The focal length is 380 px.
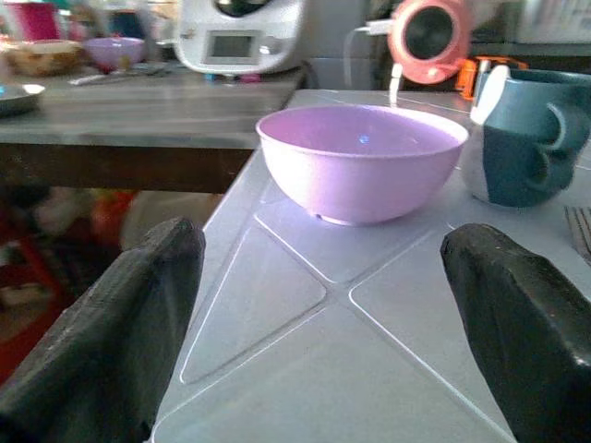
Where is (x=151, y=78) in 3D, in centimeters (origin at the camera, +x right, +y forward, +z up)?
(-31.6, 81.7, 29.9)

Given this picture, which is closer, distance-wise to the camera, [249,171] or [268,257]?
[268,257]

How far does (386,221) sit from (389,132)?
8.5cm

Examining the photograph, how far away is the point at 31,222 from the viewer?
1.067 m

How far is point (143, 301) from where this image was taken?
0.213 feet

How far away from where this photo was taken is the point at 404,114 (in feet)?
0.977

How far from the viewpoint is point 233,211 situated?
0.274 meters

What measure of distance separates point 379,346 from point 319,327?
0.089ft

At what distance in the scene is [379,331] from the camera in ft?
0.550

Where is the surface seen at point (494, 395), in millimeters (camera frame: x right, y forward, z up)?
(41, 77, -38)

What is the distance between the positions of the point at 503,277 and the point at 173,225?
7.3 centimetres

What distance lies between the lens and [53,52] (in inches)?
33.24

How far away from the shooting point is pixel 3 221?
0.863 metres

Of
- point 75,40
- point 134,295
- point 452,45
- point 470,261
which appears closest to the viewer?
point 134,295

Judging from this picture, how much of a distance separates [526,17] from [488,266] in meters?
0.741

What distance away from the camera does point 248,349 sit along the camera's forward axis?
0.159m

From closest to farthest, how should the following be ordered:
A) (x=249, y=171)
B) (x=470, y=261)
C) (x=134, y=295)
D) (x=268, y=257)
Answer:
(x=134, y=295), (x=470, y=261), (x=268, y=257), (x=249, y=171)

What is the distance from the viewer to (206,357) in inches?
6.10

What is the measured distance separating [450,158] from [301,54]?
75.4 centimetres

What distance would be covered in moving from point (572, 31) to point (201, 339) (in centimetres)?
77.7

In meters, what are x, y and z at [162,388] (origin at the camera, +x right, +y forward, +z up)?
(-0.027, 0.075, -0.035)

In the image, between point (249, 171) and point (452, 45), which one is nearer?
point (249, 171)

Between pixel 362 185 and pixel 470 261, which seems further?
pixel 362 185
